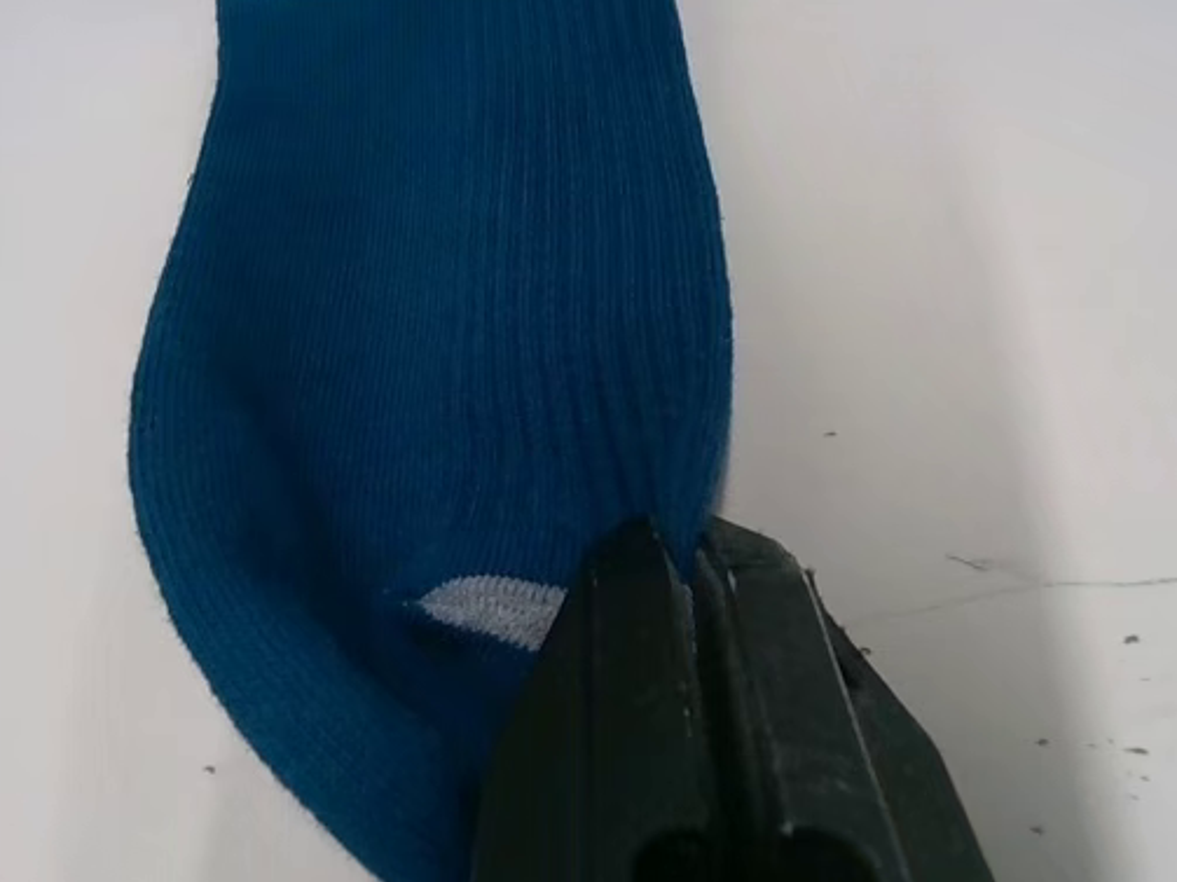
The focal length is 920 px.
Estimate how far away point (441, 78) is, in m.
0.136
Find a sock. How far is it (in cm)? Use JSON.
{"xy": [436, 349], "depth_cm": 11.2}
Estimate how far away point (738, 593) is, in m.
0.074
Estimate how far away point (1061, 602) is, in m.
0.089
